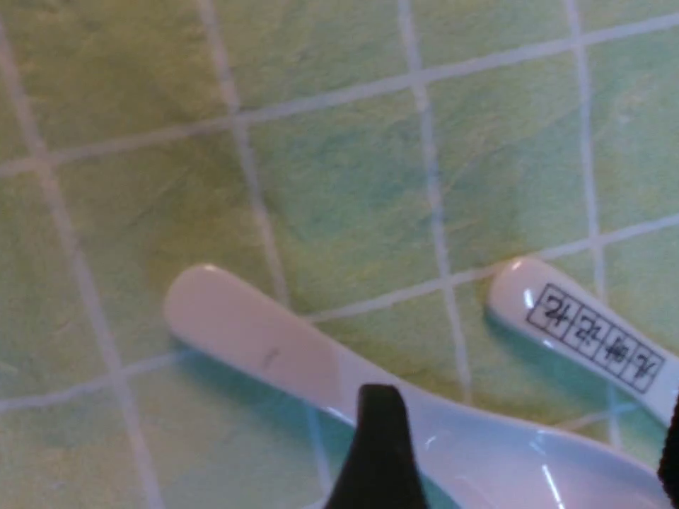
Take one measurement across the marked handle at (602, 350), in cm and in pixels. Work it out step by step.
Actual span ≈ 1.5 cm
Edge pixels: (590, 371), (622, 319)
Span in the image = √((622 - 590)² + (371 - 319)²) = 61 px
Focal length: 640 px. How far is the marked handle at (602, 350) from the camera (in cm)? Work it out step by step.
Depth = focal length · actual span / span in the image = 640 · 1.5 / 61 = 15.7 cm
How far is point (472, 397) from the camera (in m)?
0.160
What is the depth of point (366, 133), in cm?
14.0
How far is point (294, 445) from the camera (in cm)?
15.1
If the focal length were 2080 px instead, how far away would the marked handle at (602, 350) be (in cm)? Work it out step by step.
Depth = focal length · actual span / span in the image = 2080 · 1.5 / 61 = 51.1 cm
